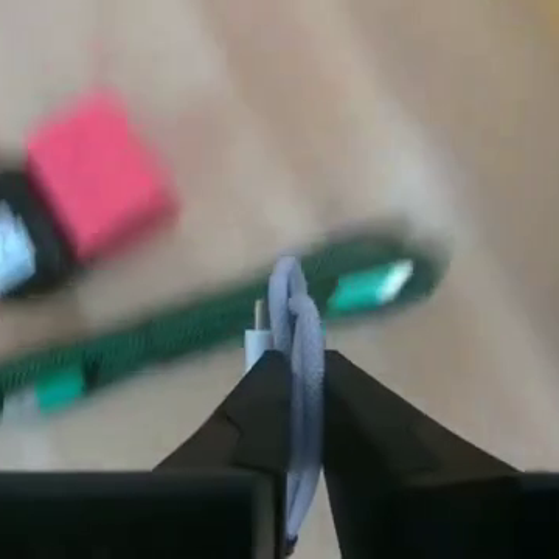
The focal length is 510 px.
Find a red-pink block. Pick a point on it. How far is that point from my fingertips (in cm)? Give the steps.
Where the fingertips would meet: pixel (302, 369), depth ≈ 10.9 cm
Red-pink block: pixel (98, 173), depth ≈ 14.7 cm
Ahead = object depth - fingertip depth = 14.7 - 10.9 = 3.8 cm
Right of the fingertips ≈ -5.5 cm
Down from the fingertips ≈ -5.0 cm
Straight-line distance = √(ahead² + right² + down²) = √(3.8² + (-5.5)² + (-5.0)²) = 8.3 cm
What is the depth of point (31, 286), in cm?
15.8
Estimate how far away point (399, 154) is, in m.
0.17
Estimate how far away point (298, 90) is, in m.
0.18
